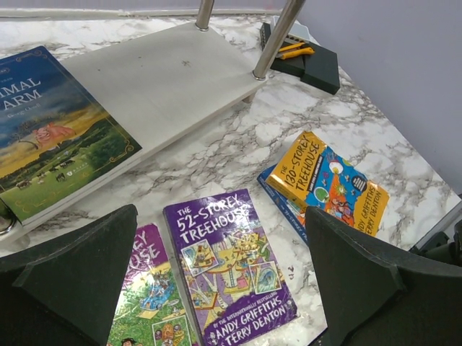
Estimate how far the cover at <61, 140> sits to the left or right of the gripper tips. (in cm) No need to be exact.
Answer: Around 19 centimetres to the left.
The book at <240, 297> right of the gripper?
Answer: Yes
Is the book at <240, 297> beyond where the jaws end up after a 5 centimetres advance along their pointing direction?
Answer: No
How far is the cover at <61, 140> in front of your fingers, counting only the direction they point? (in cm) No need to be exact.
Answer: Close to 16 centimetres.
